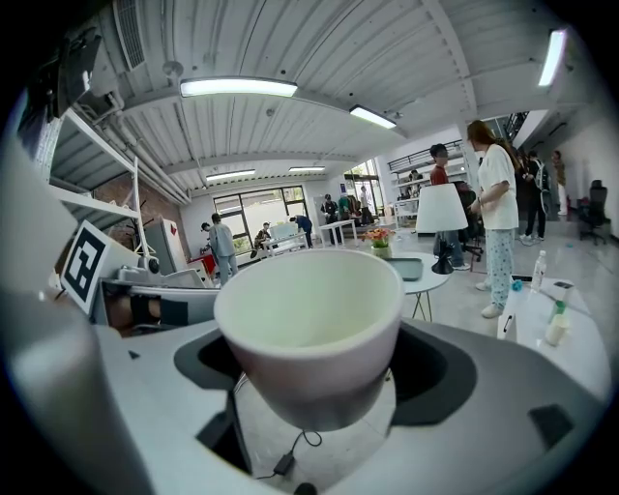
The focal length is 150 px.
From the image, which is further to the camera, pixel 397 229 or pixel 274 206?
pixel 274 206

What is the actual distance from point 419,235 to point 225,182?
5864 mm

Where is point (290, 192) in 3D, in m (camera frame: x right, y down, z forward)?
(-0.801, -1.977, 5.117)

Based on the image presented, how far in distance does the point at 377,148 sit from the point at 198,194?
5777 millimetres

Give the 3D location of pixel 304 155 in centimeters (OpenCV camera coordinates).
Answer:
(-22.8, -247.4, 356.1)

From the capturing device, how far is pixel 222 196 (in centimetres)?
436.9

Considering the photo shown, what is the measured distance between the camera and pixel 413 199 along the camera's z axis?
3073mm

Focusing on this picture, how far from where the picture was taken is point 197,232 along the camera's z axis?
3.955 metres

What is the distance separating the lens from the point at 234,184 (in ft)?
14.111

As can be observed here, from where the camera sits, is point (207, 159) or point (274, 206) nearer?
point (207, 159)

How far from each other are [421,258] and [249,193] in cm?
526.0

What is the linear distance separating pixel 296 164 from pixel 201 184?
9.804ft

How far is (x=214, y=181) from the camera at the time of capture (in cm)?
375.5

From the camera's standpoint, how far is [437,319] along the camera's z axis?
39.03 inches

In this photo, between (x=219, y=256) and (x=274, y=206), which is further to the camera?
(x=274, y=206)

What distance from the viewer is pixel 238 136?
2.207 meters

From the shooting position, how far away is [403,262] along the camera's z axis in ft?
2.284

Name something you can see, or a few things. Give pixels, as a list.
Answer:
- cup (308,318)
